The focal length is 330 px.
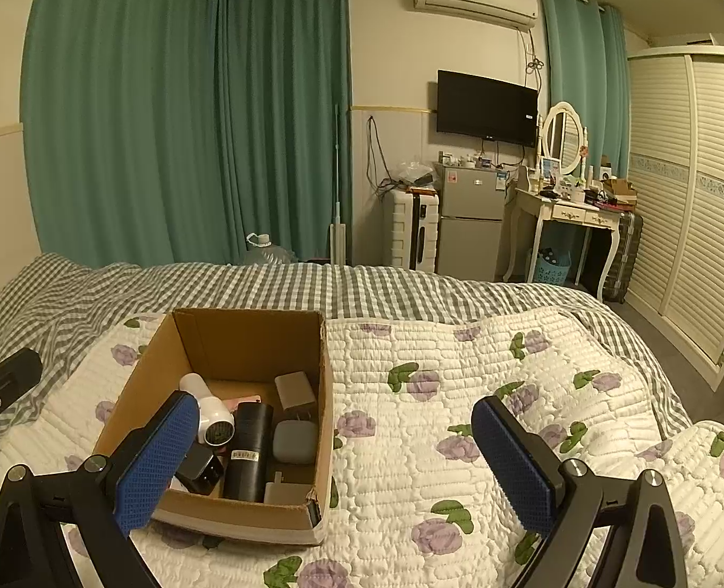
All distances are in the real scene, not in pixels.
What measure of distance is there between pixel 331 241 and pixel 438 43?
163.0cm

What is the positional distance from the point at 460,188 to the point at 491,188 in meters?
0.20

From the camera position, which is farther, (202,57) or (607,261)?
(607,261)

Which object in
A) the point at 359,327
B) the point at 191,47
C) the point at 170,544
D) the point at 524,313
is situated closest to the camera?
the point at 170,544

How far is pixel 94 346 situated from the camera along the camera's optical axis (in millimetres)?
350

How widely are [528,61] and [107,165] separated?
2.58 meters

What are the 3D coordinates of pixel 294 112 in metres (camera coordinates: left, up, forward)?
(0.425, 1.207, 1.910)

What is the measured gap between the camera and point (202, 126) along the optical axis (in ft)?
5.54

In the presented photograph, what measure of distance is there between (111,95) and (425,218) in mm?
1696

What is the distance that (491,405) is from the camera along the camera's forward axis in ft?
0.31

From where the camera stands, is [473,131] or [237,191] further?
[237,191]

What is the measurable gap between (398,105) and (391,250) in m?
0.98

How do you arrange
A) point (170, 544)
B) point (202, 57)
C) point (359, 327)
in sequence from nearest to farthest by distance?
point (170, 544), point (359, 327), point (202, 57)

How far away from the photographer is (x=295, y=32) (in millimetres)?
1646

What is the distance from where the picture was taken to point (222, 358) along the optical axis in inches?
14.80

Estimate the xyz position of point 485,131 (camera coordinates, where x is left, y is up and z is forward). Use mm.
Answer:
(-826, 1066, 1867)

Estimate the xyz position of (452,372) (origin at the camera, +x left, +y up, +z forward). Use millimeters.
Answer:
(-124, -106, 428)

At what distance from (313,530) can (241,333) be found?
0.24 meters

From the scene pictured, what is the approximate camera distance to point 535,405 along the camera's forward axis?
0.35 meters

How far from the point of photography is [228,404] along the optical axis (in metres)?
0.34

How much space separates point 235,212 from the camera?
2.18 meters

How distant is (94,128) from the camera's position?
819mm
